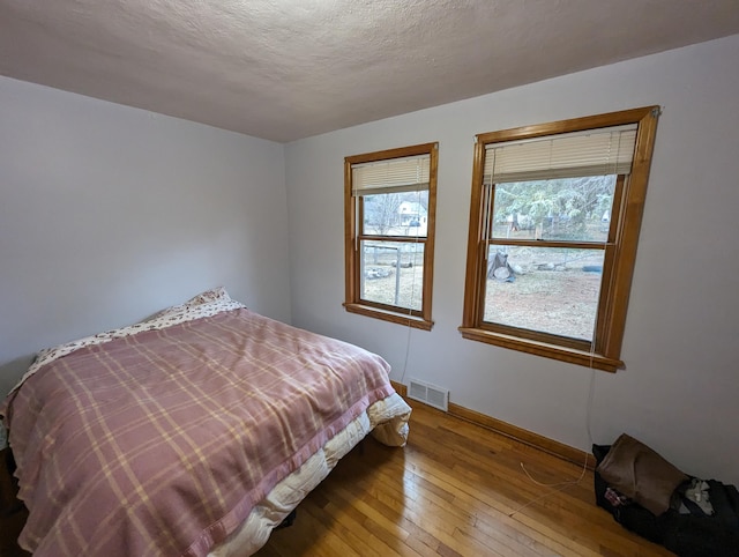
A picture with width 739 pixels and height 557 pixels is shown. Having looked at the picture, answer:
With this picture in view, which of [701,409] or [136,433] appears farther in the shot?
[701,409]

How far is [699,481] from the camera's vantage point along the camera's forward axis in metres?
1.49

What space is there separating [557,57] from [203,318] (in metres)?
2.80

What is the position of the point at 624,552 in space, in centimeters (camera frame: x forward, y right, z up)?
(136, 115, -124)

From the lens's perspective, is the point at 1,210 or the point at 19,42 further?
the point at 1,210

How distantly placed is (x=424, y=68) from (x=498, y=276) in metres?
1.36

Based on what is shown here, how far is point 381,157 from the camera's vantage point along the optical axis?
242 centimetres

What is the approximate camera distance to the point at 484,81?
1.72 m

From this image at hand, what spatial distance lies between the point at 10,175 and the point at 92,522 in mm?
2035

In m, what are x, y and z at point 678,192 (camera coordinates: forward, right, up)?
(1.45, 1.50, 0.42)

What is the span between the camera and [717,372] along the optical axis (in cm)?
146

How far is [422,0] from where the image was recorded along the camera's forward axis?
3.61 ft

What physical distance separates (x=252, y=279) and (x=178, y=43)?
6.65 feet

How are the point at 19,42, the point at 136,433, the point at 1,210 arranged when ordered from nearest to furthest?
the point at 136,433
the point at 19,42
the point at 1,210

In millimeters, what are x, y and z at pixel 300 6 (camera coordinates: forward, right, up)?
(1136, -260, 1030)

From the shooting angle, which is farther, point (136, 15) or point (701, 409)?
point (701, 409)

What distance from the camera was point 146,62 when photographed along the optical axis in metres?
1.54

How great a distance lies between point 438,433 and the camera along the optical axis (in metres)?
2.13

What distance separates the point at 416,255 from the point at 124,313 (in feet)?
7.43

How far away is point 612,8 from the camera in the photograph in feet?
3.70

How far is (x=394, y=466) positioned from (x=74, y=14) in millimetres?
2629

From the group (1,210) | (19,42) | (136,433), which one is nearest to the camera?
(136,433)

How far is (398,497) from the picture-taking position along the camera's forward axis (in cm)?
162
